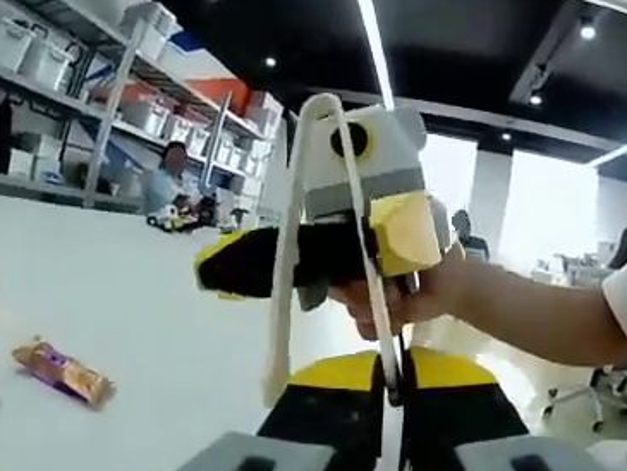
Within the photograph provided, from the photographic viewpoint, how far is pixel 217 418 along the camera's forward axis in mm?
251

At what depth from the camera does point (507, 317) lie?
296mm

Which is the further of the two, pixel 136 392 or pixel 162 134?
pixel 162 134

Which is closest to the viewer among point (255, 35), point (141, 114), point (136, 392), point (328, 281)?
point (328, 281)

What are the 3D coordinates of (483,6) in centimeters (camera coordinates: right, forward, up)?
(134.3, 232.1, 190.0)

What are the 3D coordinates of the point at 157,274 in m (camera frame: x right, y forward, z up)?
(-0.298, 0.641, -0.078)

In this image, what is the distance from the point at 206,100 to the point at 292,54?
57.03 inches

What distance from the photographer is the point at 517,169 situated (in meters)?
4.95

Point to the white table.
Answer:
(91, 464)

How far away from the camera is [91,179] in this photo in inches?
81.93

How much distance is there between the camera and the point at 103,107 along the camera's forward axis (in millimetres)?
2356

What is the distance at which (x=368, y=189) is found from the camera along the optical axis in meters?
0.21

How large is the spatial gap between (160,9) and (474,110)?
403.1cm

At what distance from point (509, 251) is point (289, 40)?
4220mm

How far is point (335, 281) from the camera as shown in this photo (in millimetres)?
193

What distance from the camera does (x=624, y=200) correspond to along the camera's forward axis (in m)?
4.32

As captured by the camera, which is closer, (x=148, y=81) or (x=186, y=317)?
(x=186, y=317)

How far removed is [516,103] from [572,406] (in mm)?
3622
